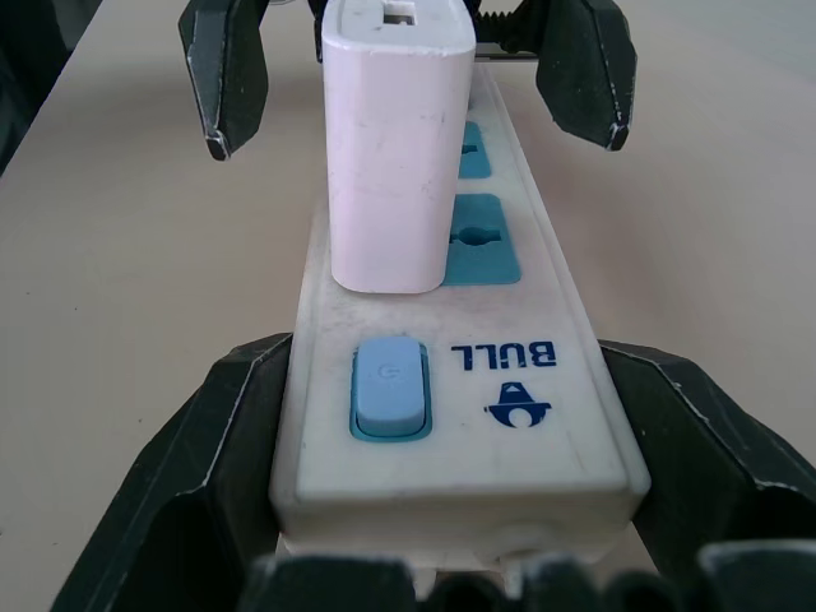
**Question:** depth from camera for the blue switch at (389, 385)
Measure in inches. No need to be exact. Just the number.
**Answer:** 3

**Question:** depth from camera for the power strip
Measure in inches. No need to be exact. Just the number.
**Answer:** 3

